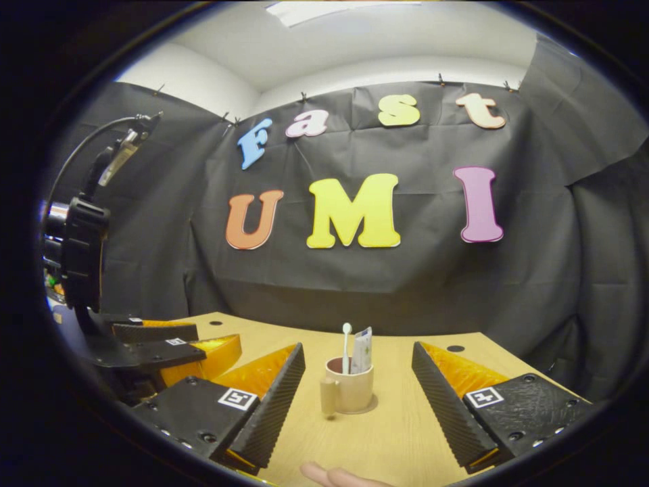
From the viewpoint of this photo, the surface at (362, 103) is 36.6 inches away.
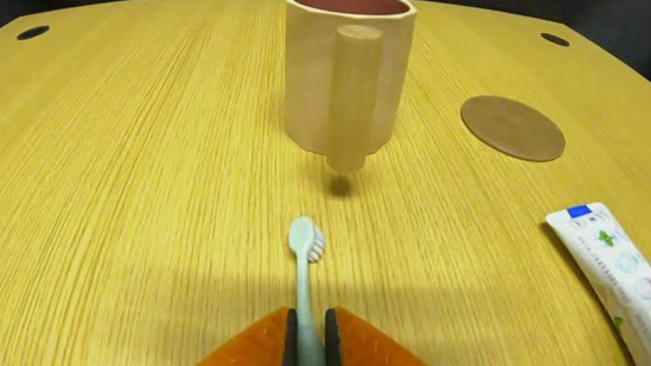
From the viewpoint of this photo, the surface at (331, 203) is 7.8 inches away.
